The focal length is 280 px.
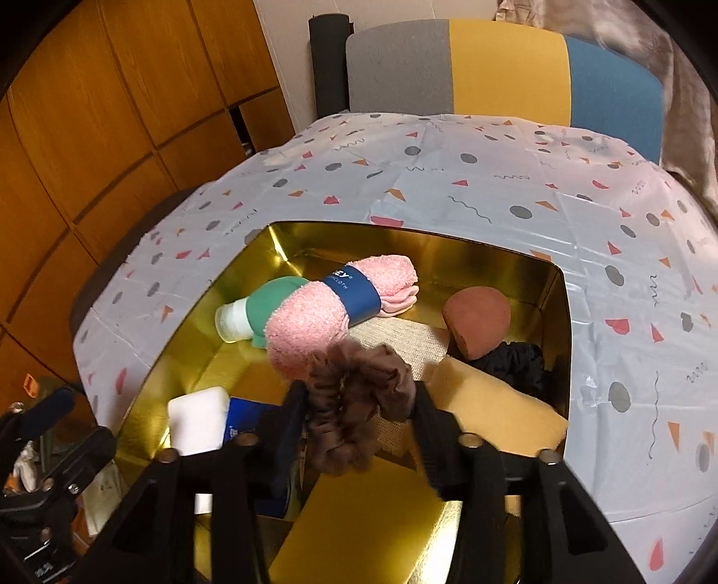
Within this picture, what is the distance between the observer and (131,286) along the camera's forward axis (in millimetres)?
378

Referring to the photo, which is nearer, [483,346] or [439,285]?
[483,346]

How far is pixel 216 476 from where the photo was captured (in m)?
0.058

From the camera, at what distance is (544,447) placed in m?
0.099

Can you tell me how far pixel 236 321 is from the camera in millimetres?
211

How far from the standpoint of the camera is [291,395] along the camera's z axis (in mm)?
100

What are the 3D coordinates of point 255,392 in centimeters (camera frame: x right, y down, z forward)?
(-8.1, 6.3, 20.4)

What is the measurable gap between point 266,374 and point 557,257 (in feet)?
1.014

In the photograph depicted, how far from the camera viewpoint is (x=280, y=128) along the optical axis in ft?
3.694

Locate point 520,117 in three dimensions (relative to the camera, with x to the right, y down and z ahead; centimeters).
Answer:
(49.0, -59.0, 55.8)

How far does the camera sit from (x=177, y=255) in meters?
0.386

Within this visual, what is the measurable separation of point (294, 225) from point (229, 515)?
25.5cm

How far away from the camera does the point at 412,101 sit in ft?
2.249

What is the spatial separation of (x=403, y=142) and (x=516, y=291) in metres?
0.394

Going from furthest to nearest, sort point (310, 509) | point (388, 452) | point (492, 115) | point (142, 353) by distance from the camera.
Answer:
point (492, 115) > point (142, 353) > point (388, 452) > point (310, 509)

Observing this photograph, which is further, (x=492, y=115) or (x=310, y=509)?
(x=492, y=115)

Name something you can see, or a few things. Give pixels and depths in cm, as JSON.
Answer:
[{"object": "pink towel", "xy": [332, 305], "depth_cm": 16.4}, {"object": "gold tray", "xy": [556, 287], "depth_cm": 16.2}, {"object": "green bottle", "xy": [251, 310], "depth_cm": 21.0}, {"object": "white block", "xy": [198, 418], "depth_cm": 17.4}, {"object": "brown scrunchie", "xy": [355, 382], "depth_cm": 10.7}, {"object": "black scrunchie", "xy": [515, 359], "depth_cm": 14.7}]

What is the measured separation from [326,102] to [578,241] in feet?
3.478
